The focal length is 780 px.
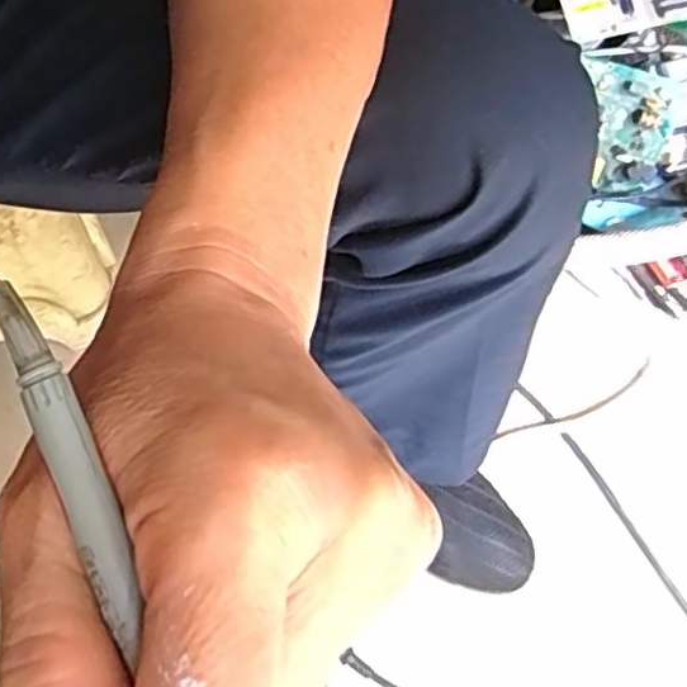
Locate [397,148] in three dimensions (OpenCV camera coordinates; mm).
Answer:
(19, -75, 293)

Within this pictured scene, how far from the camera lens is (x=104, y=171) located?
0.355 meters

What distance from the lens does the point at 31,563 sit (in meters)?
0.154

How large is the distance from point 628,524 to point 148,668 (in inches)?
28.01

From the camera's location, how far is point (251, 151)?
0.221 m

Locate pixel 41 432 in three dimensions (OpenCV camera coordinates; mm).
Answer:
(-60, 17, 153)

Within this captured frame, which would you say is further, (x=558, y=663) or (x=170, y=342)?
(x=558, y=663)

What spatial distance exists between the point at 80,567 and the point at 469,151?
0.651 feet

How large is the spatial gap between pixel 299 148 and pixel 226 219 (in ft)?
0.129

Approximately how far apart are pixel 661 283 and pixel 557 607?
1.103 feet

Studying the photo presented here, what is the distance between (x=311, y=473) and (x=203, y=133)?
0.115 m

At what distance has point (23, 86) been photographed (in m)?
0.349

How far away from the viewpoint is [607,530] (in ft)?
2.615

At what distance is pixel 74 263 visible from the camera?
2.160 feet

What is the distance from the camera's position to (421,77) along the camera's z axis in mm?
289

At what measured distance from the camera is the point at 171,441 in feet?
0.495

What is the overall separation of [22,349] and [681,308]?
2.642ft

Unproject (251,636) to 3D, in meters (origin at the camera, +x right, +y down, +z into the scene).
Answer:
(-0.017, 0.048, 0.140)

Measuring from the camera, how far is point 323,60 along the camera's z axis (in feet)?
0.800
